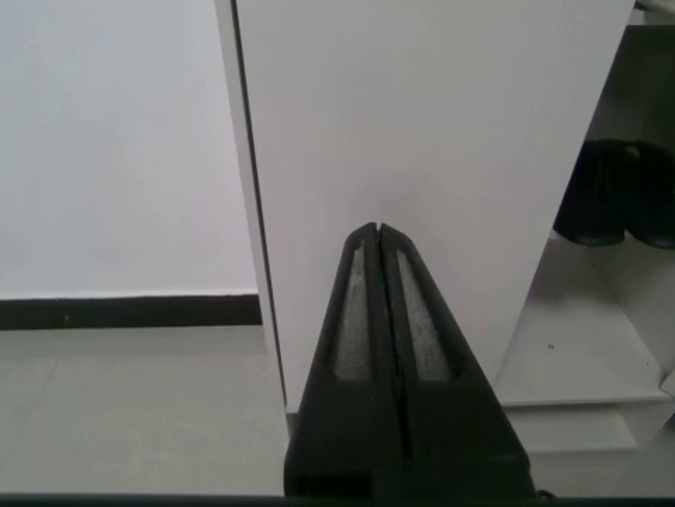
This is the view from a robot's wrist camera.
Input: How far away does the spot at pixel (280, 130) sit from the point where this was shot (cm)? Format: JSON
Output: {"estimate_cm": 27.3}
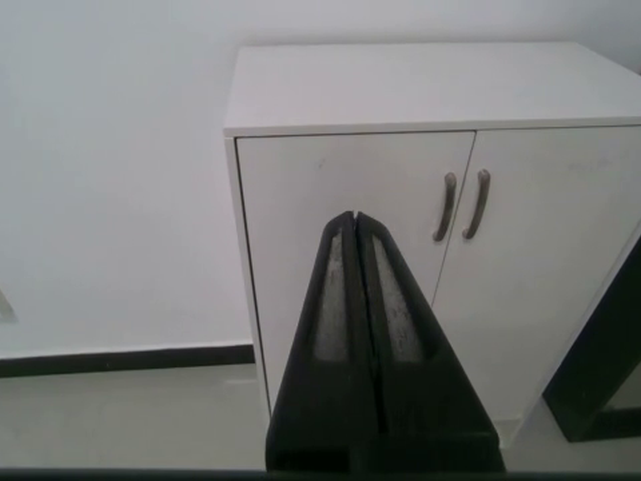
Input: How far away does the spot at pixel (170, 213) sit from the point where this was shot (cm)? Format: JSON
Output: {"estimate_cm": 69.7}
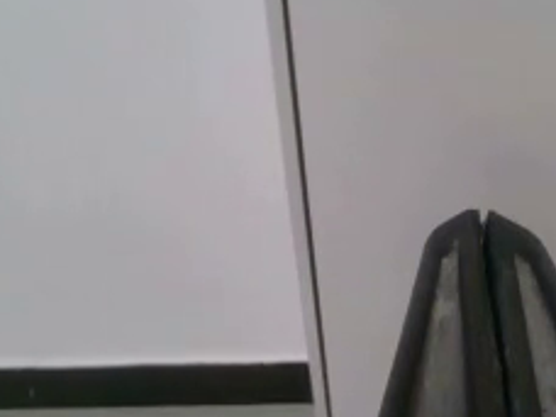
Input: How far away does the spot at pixel (196, 162) sit from the point where this was shot (cm)? Format: JSON
Output: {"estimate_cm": 73.2}
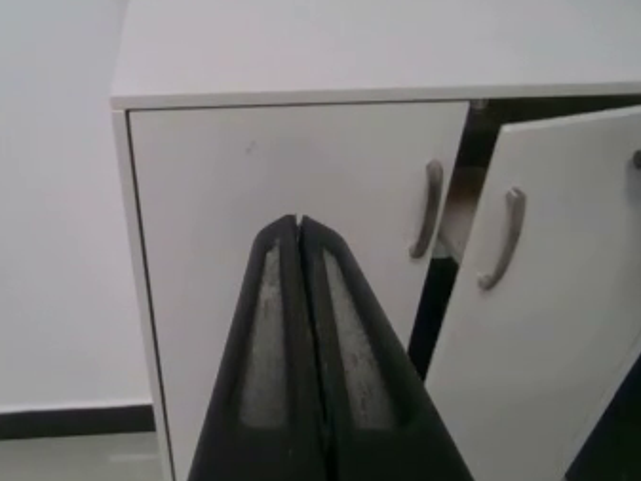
Input: How far away does the spot at pixel (468, 440) sit from the point where this was shot (cm)? Format: JSON
Output: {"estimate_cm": 64.4}
